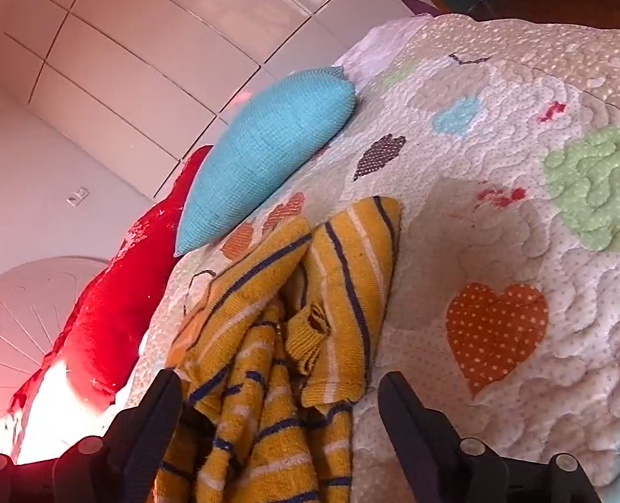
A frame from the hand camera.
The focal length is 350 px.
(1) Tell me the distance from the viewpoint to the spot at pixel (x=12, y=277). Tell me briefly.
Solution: 4 feet from the camera.
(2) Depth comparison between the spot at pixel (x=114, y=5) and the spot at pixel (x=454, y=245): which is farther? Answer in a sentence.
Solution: The spot at pixel (x=114, y=5) is farther.
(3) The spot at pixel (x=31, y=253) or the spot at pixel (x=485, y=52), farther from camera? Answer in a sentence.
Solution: The more distant is the spot at pixel (x=31, y=253).
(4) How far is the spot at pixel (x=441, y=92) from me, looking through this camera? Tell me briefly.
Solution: Estimated at 1 foot.
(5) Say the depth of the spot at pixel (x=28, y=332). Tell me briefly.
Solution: Roughly 4 feet from the viewpoint.
